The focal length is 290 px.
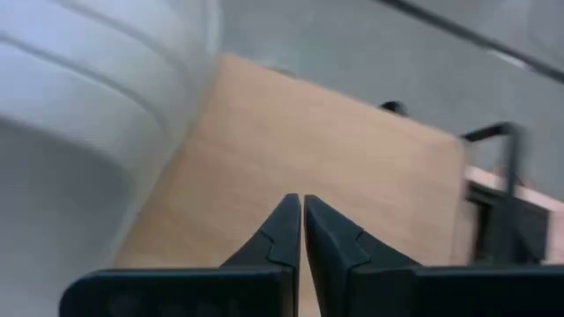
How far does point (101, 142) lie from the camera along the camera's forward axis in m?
0.106

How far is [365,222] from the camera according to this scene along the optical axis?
169mm

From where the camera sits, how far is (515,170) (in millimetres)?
152

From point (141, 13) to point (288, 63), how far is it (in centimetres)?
107.4

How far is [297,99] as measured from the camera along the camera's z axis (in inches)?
6.93

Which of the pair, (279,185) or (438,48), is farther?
(438,48)

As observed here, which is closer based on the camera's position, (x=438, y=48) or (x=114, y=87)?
(x=114, y=87)

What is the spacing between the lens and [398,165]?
0.180 meters

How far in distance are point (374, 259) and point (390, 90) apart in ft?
4.173

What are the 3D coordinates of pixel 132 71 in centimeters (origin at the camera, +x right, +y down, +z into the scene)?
(-5.9, -3.4, 11.4)

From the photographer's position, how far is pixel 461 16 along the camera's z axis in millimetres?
1370

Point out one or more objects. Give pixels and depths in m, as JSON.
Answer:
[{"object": "plank", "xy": [307, 151], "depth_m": 0.171}]

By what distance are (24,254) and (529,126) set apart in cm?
172.7

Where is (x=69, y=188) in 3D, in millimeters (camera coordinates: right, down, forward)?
(-82, 12, 109)

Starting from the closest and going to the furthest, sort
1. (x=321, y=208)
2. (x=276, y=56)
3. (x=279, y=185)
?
(x=321, y=208)
(x=279, y=185)
(x=276, y=56)

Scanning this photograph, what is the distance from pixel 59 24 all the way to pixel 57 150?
0.152 ft

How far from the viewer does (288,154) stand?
0.552 feet

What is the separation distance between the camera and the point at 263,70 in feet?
0.576
